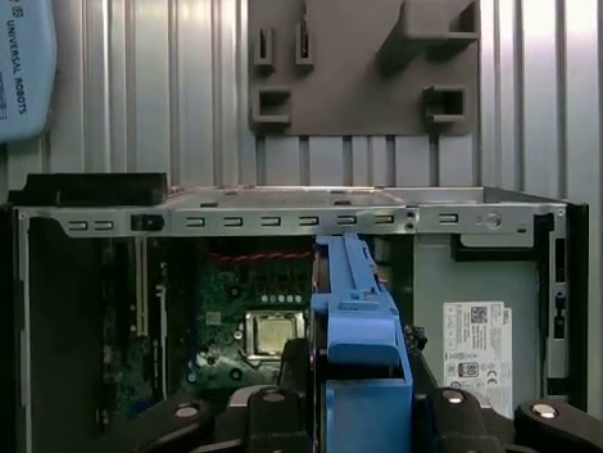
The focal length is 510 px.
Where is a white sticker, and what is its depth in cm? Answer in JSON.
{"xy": [477, 326], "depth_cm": 31.1}
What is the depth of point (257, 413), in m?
0.100
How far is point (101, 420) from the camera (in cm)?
43.6
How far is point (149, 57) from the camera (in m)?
0.462
